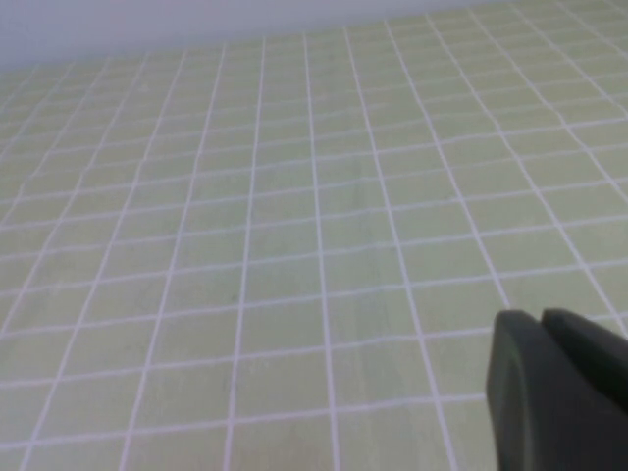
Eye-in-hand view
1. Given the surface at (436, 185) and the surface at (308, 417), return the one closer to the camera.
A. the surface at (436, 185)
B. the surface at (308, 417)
B
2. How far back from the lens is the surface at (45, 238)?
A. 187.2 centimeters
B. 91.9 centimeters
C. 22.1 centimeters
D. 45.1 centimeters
D
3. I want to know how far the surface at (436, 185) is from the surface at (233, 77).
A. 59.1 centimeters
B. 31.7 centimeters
B
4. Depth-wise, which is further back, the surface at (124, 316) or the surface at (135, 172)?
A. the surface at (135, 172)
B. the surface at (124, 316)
A
